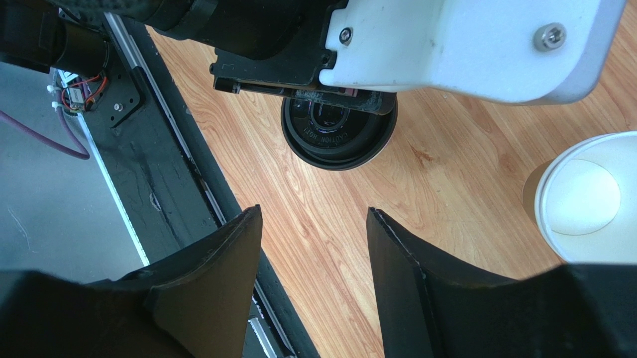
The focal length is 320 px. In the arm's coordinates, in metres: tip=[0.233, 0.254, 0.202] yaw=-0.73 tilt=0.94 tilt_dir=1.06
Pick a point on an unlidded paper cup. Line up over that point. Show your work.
Unlidded paper cup: at (580, 188)
Where the gripper would land: (370, 199)
Offset right in the image ≈ 0.173 m
Offset up in the image ≈ 0.010 m
Image right, in the arm's axes = (cos(yaw), sin(yaw)) = (cos(-0.73), sin(-0.73)) = (0.745, -0.667)
Image up, in the arm's axes = (-sin(yaw), cos(yaw)) = (0.667, 0.745)
Move = offset right × image right + offset up × image up = 0.173 × (0.745, -0.667) + 0.010 × (0.667, 0.745) = (0.136, -0.108) m
New position = tip + move = (0.233, 0.254) + (0.136, -0.108) = (0.369, 0.146) m
Distance to move = √(0.136² + (-0.108)²) = 0.174 m
Lined up to begin with (within 0.02 m)? 0.174 ≥ 0.02, so no
